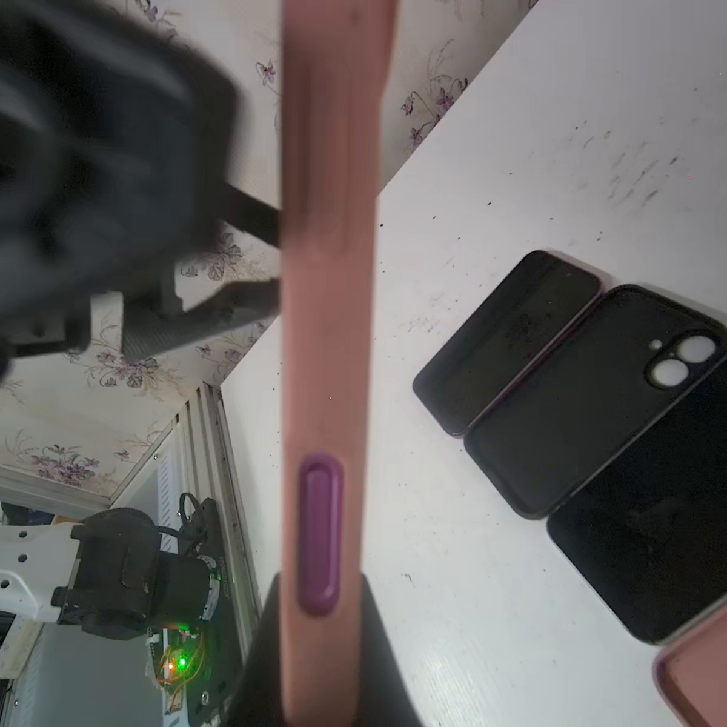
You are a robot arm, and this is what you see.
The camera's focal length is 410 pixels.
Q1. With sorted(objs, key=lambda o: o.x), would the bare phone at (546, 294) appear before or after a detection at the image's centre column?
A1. after

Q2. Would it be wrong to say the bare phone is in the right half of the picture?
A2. no

